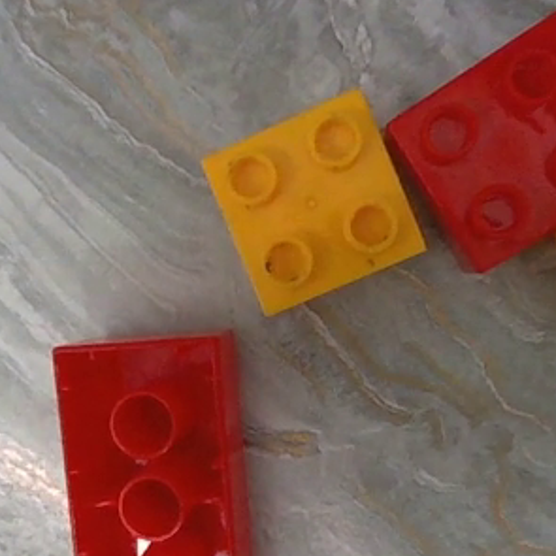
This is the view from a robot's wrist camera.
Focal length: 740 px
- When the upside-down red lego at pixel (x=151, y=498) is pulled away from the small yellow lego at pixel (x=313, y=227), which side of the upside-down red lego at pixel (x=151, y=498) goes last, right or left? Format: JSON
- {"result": "right"}
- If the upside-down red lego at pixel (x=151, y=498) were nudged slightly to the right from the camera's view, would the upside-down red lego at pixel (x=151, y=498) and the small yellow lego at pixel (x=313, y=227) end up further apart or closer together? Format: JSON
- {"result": "closer together"}
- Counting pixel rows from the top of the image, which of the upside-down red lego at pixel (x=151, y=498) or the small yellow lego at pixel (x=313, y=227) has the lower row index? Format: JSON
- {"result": "the small yellow lego"}
